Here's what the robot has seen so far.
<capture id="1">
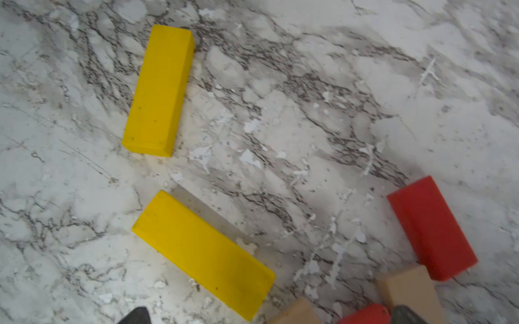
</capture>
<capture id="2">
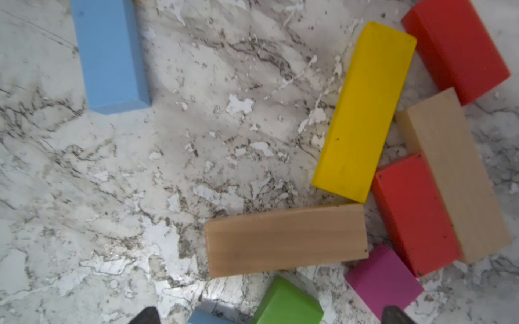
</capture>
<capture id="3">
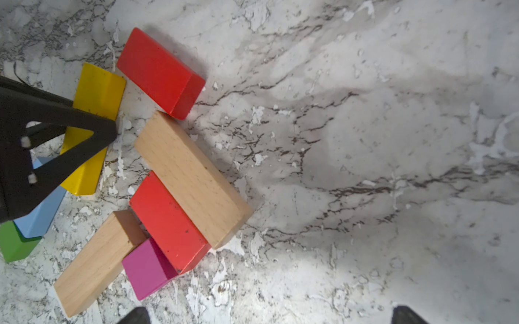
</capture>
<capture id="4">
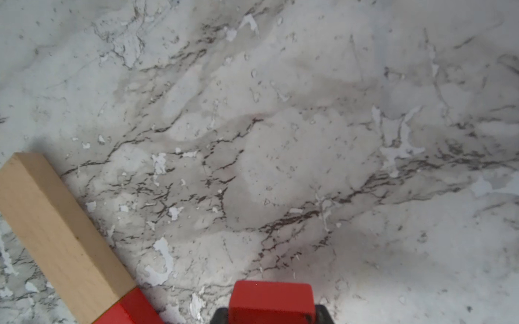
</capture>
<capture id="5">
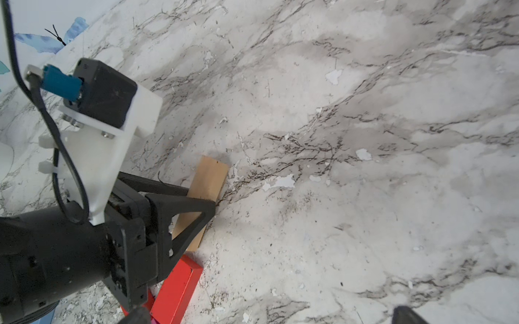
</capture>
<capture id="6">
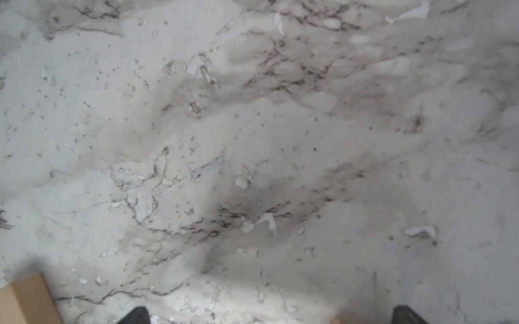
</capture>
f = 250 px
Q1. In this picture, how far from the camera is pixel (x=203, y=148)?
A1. The camera is 115 millimeters from pixel (x=203, y=148).

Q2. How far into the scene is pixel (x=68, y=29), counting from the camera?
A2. 133 millimeters from the camera.

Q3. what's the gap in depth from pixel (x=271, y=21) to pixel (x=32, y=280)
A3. 21 millimeters more distance.

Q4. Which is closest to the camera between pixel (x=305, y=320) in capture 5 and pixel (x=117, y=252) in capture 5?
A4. That's pixel (x=117, y=252) in capture 5.

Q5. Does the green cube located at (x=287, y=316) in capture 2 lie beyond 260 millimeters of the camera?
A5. No.

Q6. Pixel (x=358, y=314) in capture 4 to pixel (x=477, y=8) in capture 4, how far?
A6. Approximately 137 millimeters.

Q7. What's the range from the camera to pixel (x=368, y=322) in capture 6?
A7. Pixel (x=368, y=322) in capture 6 sits about 97 millimeters away.

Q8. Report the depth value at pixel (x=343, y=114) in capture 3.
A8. Maybe 138 millimeters.

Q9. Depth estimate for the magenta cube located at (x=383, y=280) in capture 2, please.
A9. I'd estimate 133 millimeters.

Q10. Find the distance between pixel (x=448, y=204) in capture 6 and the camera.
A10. Pixel (x=448, y=204) in capture 6 sits about 92 millimeters away.

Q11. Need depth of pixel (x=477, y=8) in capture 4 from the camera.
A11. The camera is 107 millimeters from pixel (x=477, y=8) in capture 4.

